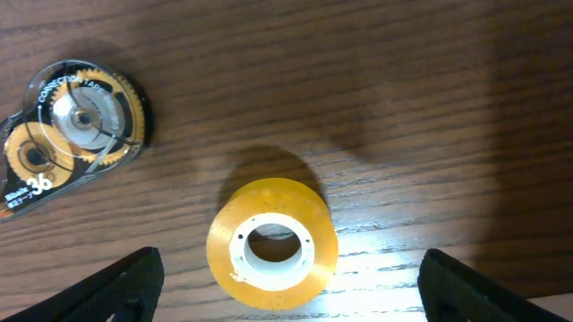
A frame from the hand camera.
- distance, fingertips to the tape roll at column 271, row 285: 4 centimetres
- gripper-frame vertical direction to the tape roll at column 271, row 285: down
